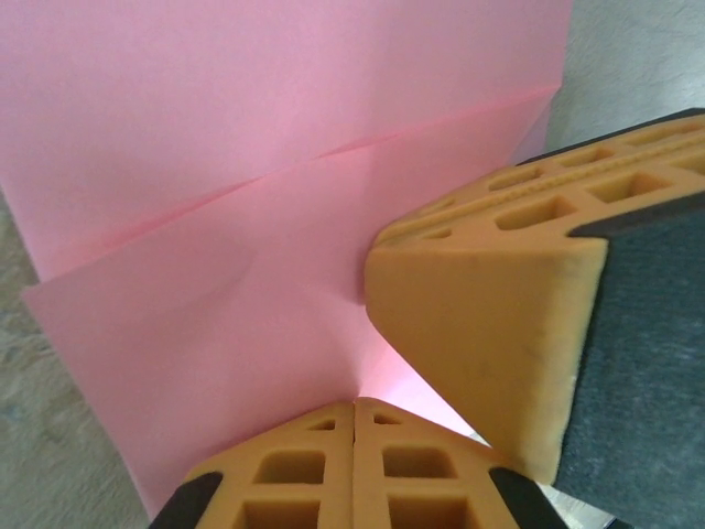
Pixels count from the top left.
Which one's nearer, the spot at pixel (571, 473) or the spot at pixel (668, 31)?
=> spot at pixel (571, 473)
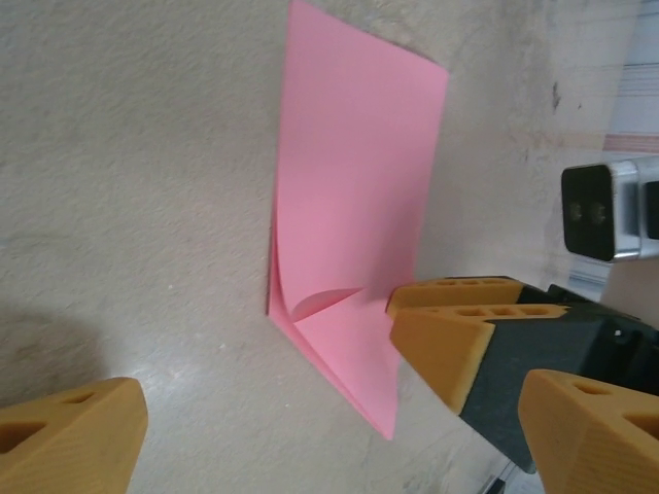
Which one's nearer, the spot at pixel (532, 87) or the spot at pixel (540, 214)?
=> spot at pixel (532, 87)
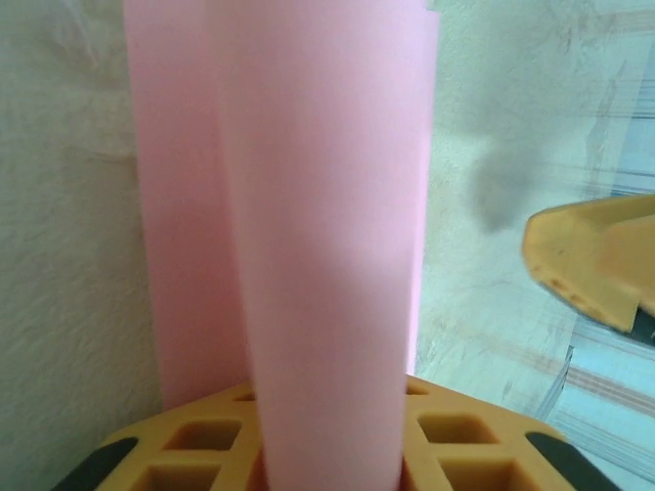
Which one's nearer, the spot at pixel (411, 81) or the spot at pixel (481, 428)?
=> spot at pixel (411, 81)
